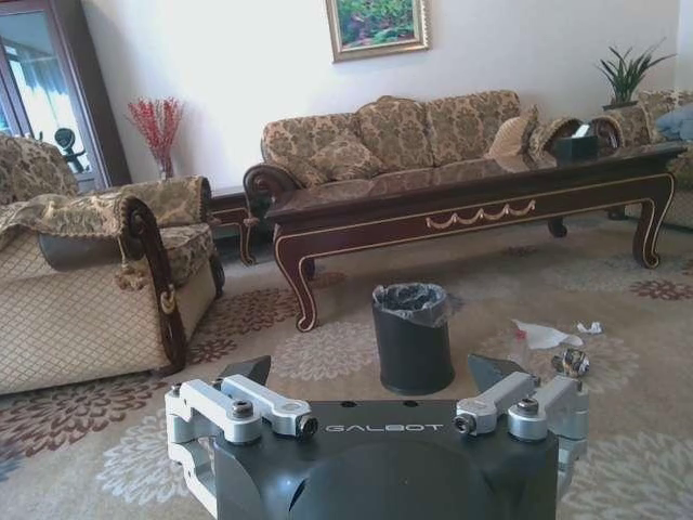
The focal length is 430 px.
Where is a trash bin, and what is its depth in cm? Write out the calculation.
Position in the image: (413, 356)
Edge pixels: (376, 341), (448, 337)
Apparent size = √((448 - 376)² + (341 - 337)²) = 72 px
Actual size ≈ 20.4 cm
Depth = focal length · actual size / apparent size = 430 · 20.4 / 72 = 121.8 cm
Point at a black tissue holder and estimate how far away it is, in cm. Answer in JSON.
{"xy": [571, 151], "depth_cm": 188.0}
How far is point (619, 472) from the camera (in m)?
0.86
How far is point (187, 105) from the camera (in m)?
3.40
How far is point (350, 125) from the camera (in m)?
3.29
